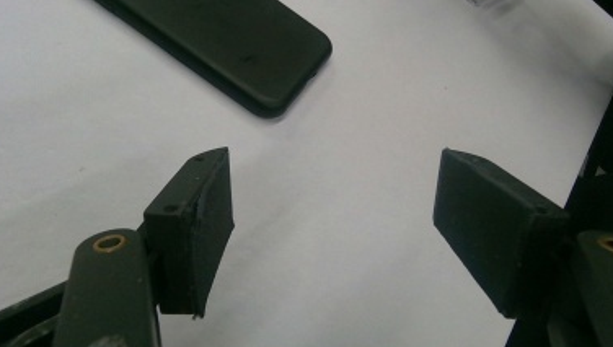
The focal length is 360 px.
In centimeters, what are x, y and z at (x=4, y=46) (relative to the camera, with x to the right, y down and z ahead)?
(-13.1, -5.5, 14.9)

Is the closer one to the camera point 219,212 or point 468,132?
point 219,212

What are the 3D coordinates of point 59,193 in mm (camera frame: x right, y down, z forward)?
(-95, 7, 132)

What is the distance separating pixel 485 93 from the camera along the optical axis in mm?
272

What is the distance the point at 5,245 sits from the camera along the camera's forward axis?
11.9 centimetres

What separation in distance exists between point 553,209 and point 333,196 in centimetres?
11.4

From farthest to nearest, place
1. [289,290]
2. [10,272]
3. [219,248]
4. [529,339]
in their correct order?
[529,339]
[289,290]
[10,272]
[219,248]

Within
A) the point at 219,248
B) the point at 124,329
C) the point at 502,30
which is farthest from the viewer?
the point at 502,30

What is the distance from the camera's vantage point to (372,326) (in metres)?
0.16

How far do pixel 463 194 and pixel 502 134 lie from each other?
197mm

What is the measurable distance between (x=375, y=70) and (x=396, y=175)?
0.253 feet

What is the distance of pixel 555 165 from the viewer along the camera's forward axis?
0.27 meters

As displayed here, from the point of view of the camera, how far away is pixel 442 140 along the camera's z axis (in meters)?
0.23

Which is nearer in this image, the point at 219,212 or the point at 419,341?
the point at 219,212

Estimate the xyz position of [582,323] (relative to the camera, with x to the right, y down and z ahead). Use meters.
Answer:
(0.048, 0.026, 0.062)

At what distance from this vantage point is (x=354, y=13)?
0.26m

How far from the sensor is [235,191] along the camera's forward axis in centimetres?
16.0

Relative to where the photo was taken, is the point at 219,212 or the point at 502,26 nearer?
the point at 219,212

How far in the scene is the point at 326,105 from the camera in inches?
8.06

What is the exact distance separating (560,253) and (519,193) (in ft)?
0.04

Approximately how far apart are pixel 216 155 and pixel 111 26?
126 mm

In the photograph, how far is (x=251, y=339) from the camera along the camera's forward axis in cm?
13.6

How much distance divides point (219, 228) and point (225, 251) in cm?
6.1
